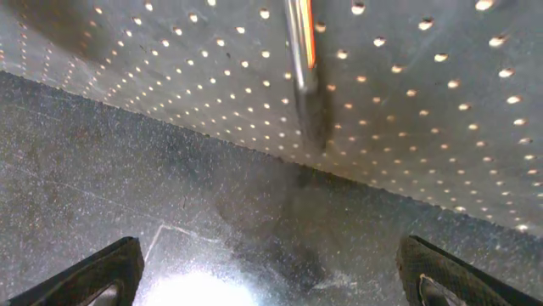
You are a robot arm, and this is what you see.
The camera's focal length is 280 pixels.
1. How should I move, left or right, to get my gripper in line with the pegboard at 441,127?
right
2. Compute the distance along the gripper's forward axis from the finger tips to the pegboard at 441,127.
about 7.7 cm
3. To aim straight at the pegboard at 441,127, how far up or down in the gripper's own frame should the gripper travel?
1.2 cm up
